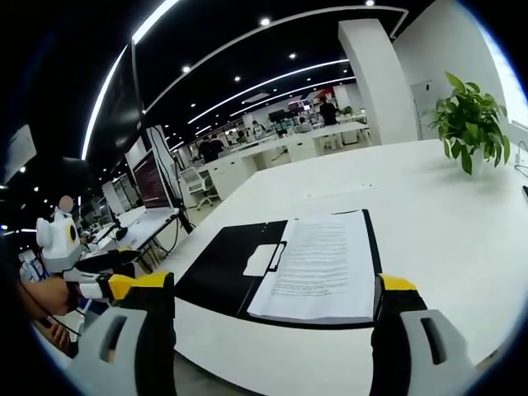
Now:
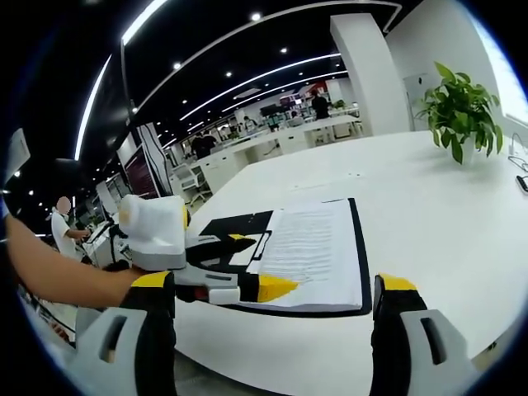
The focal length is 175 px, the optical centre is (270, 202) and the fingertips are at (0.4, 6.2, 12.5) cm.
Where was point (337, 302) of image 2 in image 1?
[355, 315]
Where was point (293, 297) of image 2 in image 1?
[311, 310]
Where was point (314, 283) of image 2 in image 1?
[332, 296]
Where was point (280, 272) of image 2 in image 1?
[298, 285]
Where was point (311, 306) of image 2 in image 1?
[330, 319]
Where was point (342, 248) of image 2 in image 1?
[359, 261]
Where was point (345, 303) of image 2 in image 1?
[363, 315]
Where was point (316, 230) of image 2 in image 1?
[332, 242]
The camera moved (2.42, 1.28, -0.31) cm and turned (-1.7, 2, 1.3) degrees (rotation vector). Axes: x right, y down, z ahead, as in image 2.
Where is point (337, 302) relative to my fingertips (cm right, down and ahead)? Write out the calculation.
Match in image 1: (355, 315)
Lens distortion: too large to triangulate
Depth ≈ 20.1 cm
Right of the camera ≈ 9.3 cm
Down from the camera ≈ 13.8 cm
From the fingertips = (right, down, depth) − fingertips = (9.3, 13.8, 20.1) − (0.4, 6.2, 12.5) = (8.9, 7.6, 7.6) cm
If I closed now, would that point be between the fingertips? no
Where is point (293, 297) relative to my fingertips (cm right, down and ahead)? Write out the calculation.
Match in image 1: (311, 310)
Lens distortion: too large to triangulate
Depth ≈ 23.8 cm
Right of the camera ≈ 3.5 cm
Down from the camera ≈ 14.5 cm
From the fingertips = (right, down, depth) − fingertips = (3.5, 14.5, 23.8) − (0.4, 6.2, 12.5) = (3.1, 8.3, 11.3) cm
If I closed now, would that point be between the fingertips? no
